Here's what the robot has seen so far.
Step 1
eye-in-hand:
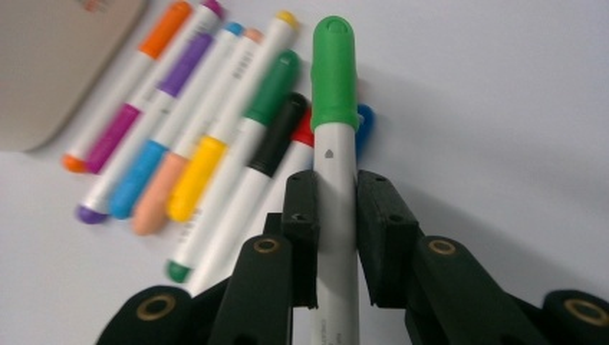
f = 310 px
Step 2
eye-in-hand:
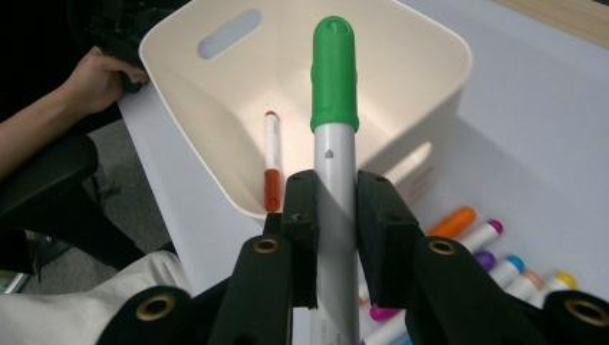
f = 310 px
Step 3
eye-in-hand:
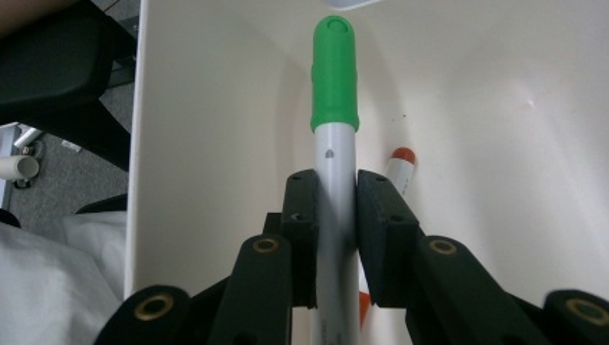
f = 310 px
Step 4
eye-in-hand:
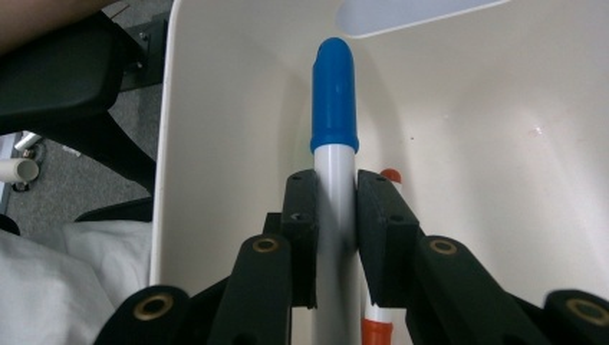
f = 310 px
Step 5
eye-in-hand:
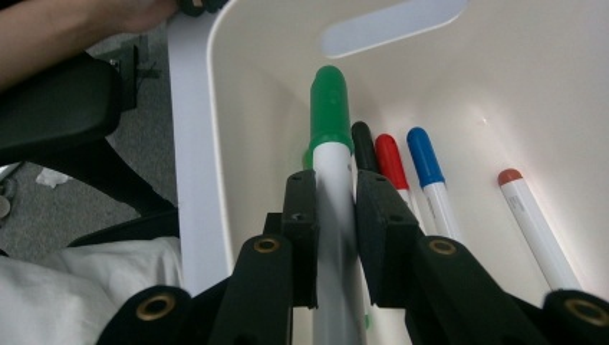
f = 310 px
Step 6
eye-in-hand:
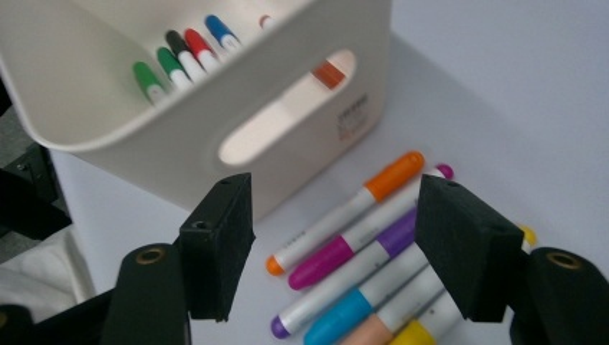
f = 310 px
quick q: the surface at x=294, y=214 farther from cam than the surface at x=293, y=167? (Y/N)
Y
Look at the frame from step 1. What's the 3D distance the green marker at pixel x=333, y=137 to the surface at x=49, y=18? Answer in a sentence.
The vector from the green marker at pixel x=333, y=137 to the surface at x=49, y=18 has a length of 0.201 meters.
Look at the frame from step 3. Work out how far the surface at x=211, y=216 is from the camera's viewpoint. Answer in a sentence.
The depth of the surface at x=211, y=216 is 0.098 meters.
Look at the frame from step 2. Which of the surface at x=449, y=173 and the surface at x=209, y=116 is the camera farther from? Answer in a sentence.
For the surface at x=449, y=173 versus the surface at x=209, y=116, the deeper object is the surface at x=209, y=116.
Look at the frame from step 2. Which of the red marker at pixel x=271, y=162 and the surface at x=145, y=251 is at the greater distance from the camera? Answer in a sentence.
Of the red marker at pixel x=271, y=162 and the surface at x=145, y=251, the more remote from the camera is the surface at x=145, y=251.
